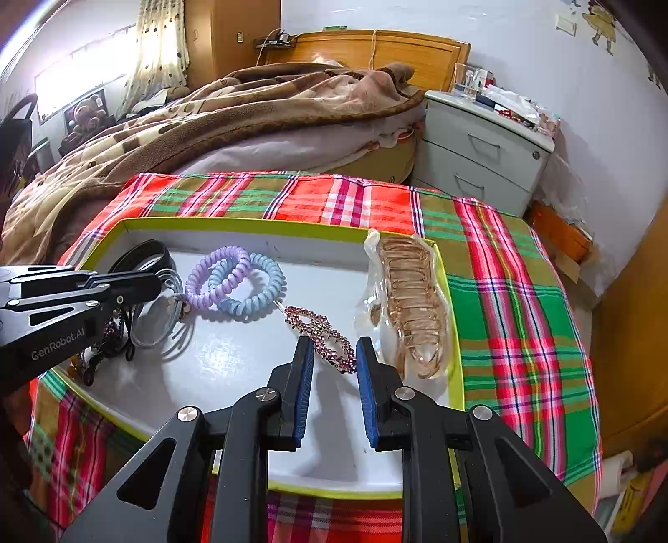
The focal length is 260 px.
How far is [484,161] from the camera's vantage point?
22.78 inches

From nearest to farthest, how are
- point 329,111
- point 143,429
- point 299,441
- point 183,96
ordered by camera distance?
point 299,441 < point 143,429 < point 329,111 < point 183,96

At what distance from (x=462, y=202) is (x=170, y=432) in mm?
315

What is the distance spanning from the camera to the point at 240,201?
0.24 metres

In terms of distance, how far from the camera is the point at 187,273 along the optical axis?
178 mm

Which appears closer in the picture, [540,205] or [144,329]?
[144,329]

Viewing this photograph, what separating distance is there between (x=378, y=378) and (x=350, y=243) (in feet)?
0.35

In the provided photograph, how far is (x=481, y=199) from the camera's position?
0.65 metres

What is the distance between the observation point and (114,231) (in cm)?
17.2

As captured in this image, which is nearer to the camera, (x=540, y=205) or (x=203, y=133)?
(x=203, y=133)

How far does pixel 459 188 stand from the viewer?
68.4 cm

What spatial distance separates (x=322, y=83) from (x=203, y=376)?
1.02 m

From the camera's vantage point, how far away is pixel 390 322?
108mm

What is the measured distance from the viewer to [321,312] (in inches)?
6.37

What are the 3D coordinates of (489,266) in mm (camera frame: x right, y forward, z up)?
(137, 195, 12)

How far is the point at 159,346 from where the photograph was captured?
137 millimetres

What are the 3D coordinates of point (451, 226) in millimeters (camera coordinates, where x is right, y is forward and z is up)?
(117, 228, 53)

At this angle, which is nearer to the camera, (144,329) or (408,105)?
(144,329)

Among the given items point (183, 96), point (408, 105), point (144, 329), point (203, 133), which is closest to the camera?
point (144, 329)

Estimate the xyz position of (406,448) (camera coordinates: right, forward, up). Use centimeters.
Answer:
(2.2, 6.2, -4.9)

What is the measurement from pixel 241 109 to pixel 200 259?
43.9 centimetres

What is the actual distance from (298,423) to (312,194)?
21.9 centimetres

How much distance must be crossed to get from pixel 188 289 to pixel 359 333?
118 millimetres
